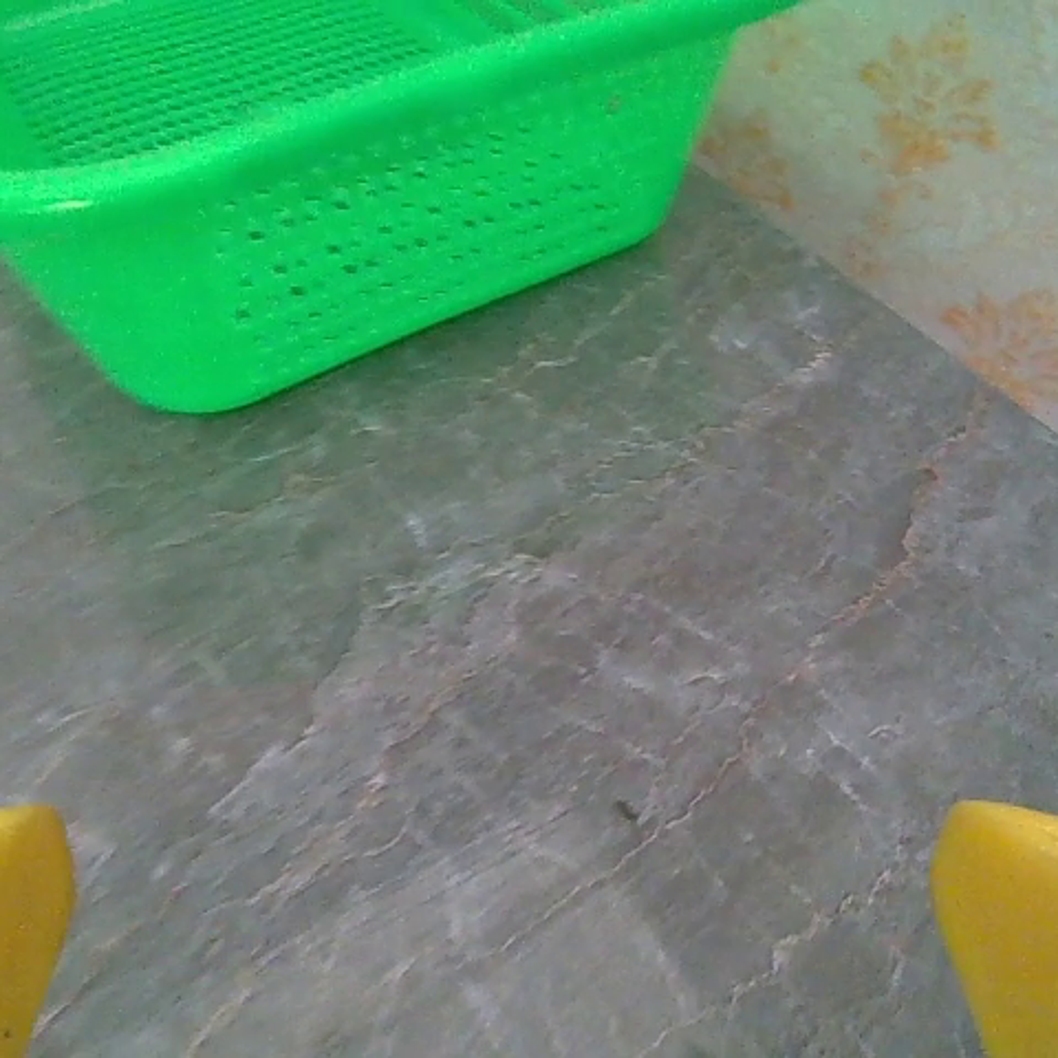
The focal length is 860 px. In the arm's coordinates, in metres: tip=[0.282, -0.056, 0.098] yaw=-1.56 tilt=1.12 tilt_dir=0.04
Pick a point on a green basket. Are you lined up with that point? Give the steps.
Green basket: at (320, 155)
Where the gripper would land, going straight down: (526, 991)
Offset right in the picture ~ -0.037 m
Offset up in the picture ~ 0.135 m
Picture right, in the arm's axes = (cos(yaw), sin(yaw)) = (cos(-1.56), sin(-1.56)) = (0.011, -1.000)
Picture up, in the arm's axes = (-sin(yaw), cos(yaw)) = (1.000, 0.011)
Move = offset right * picture right + offset up * picture up = -0.037 * (0.011, -1.000) + 0.135 * (1.000, 0.011) = (0.135, 0.038) m
Goal = tip + move = (0.282, -0.056) + (0.135, 0.038) = (0.417, -0.018) m
Distance to move = sqrt(0.135**2 + 0.038**2) = 0.140 m
Lined up (within 0.02 m)? 0.140 >= 0.02, so no
